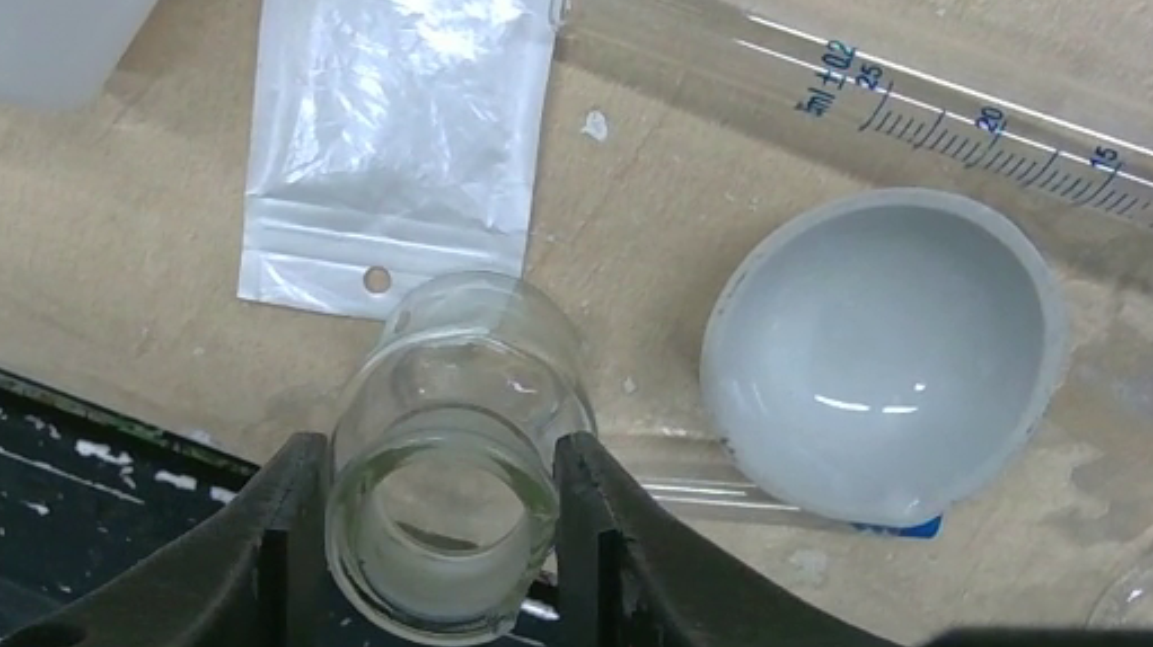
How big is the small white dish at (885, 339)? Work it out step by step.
True size ≈ 6.5 cm
Edges: (805, 508), (962, 196)
Size in the image = √((962 - 805)² + (508 - 196)²) = 349 px
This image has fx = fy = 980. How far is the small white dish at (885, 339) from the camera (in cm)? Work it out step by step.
Depth = focal length · true size / size in the image = 980 · 6.5 / 349 = 18.3 cm
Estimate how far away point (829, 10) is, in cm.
18.4
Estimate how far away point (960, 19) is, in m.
0.183
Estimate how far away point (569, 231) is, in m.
0.202
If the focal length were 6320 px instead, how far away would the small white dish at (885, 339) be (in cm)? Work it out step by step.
Depth = focal length · true size / size in the image = 6320 · 6.5 / 349 = 117.7 cm
